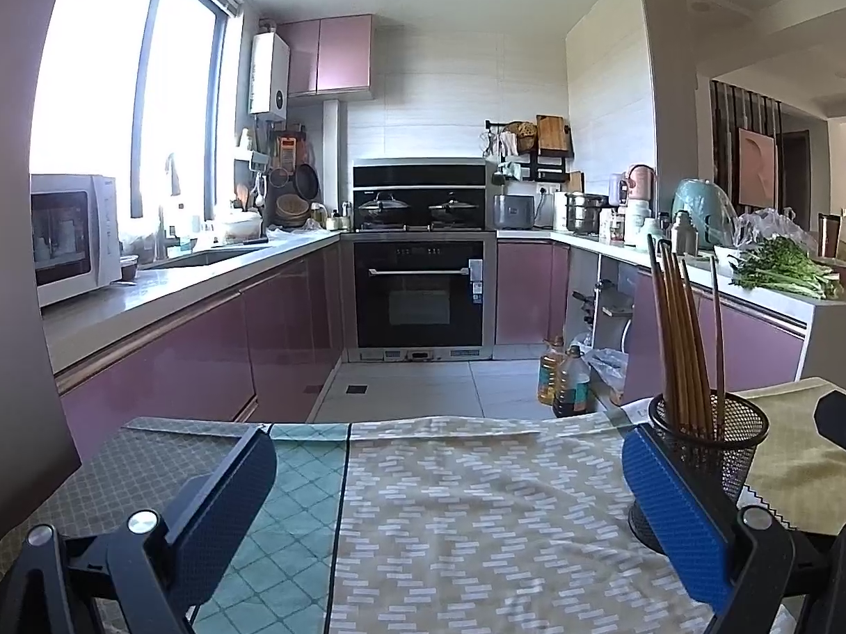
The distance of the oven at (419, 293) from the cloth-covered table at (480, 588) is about 2.31 m.
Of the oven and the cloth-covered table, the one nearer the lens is the cloth-covered table.
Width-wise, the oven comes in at 0.88 m.
